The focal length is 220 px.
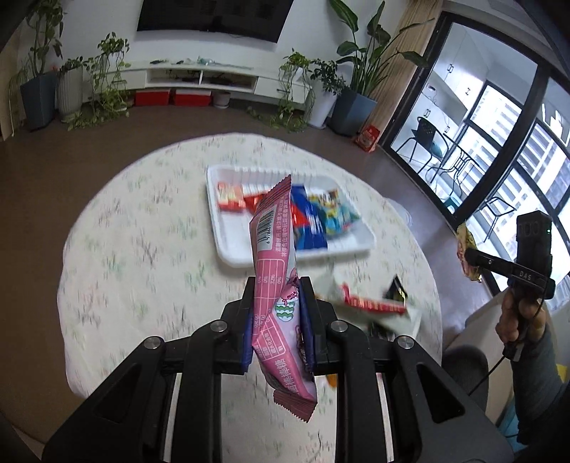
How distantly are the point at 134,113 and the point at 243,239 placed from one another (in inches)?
74.36

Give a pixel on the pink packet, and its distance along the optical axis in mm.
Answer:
(276,285), 98 mm

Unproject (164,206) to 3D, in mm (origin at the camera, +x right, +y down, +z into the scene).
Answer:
(-198, -40, 348)

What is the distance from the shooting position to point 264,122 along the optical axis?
1.844 m

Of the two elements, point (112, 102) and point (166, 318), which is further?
point (112, 102)

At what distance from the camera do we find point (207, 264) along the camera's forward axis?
30.6 cm

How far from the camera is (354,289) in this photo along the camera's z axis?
352 millimetres

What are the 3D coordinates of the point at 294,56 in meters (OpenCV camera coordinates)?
(0.150, -1.638, 1.623)

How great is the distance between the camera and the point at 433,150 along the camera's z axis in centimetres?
212.7

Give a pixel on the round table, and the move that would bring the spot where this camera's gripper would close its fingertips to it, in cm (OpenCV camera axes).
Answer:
(135, 256), offset (-20.6, 0.6, 14.0)

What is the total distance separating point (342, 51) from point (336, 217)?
183.0 centimetres

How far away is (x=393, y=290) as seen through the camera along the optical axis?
12.53 inches

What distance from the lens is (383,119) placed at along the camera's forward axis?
85.29 inches

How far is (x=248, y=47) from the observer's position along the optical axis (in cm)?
156.2

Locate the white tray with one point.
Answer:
(228,246)

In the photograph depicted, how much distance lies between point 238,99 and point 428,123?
2.218 m

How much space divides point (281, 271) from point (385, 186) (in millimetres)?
1998

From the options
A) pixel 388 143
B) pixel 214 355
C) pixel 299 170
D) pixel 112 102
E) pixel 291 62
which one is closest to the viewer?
pixel 214 355

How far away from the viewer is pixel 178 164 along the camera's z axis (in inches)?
16.97

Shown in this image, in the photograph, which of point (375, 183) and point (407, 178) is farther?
point (407, 178)
